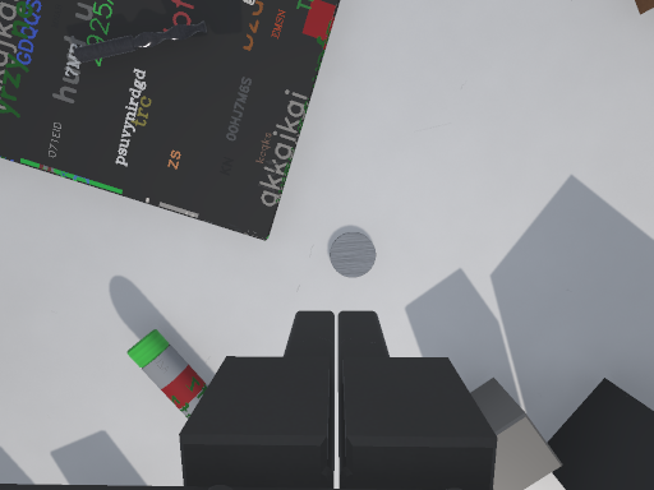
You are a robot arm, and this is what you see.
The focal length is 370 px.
left or right from the fingertips to the cube at x=607, y=443:
Right.
TCP lateral offset to the marker at x=169, y=371:
88 mm left.
claw tip to the drill bit at x=136, y=42 distance:
161 mm.
